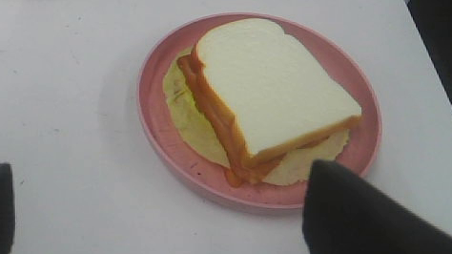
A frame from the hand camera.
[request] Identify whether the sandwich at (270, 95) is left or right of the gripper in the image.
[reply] My answer: right.
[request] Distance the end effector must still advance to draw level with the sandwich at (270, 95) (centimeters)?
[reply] Looks like 24 cm.
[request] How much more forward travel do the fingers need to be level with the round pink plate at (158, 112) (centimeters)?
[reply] Roughly 27 cm.
